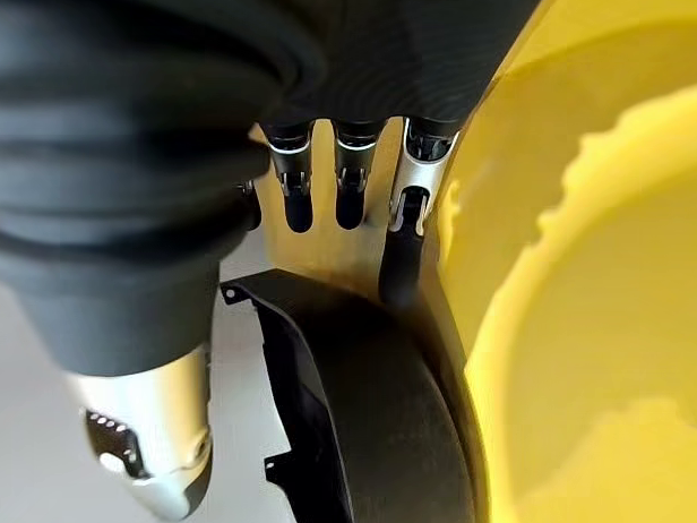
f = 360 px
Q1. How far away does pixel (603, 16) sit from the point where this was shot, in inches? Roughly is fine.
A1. It's about 4 in away.

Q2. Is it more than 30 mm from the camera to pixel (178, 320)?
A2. yes

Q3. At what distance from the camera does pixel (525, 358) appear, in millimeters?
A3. Depth: 126 mm.

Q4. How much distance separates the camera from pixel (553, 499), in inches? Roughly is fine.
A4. Looks like 5 in.

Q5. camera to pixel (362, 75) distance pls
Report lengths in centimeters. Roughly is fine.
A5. I'd estimate 8 cm.

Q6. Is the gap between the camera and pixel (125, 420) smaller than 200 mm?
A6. yes

